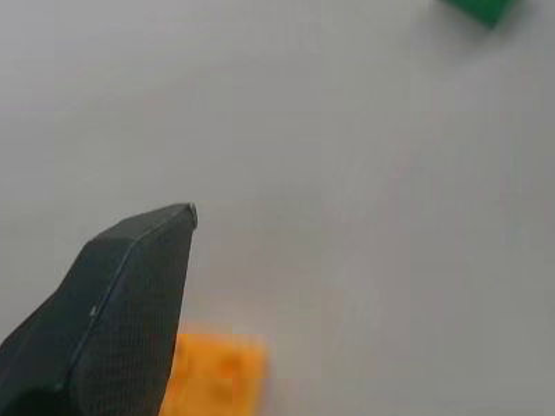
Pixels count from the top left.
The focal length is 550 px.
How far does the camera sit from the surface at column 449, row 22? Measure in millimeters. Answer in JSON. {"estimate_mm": 220}
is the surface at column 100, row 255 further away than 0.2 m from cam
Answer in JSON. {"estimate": false}
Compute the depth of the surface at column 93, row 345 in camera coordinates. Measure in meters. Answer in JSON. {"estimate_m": 0.062}
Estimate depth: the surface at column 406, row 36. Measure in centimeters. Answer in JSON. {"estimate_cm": 21.9}
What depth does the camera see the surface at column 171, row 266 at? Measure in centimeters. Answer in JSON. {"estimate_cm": 9.1}
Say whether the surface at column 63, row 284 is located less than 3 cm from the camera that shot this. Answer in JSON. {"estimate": false}
